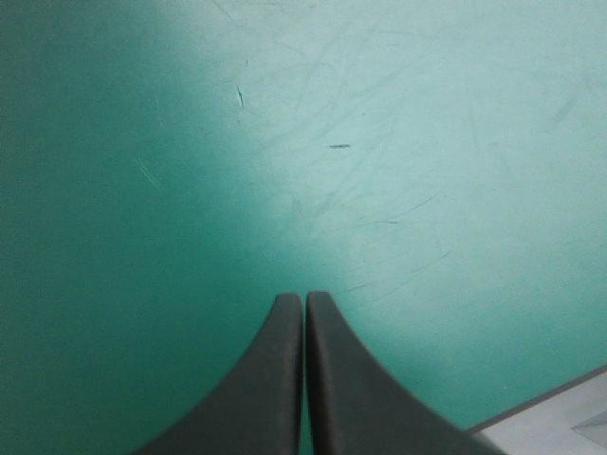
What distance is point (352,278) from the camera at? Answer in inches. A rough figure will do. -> 8 in
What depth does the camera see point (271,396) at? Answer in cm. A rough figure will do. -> 7 cm
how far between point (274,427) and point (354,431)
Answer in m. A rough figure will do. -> 0.01 m
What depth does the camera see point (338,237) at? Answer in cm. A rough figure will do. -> 20 cm
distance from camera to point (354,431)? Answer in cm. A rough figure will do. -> 6 cm
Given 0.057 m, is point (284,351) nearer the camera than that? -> no
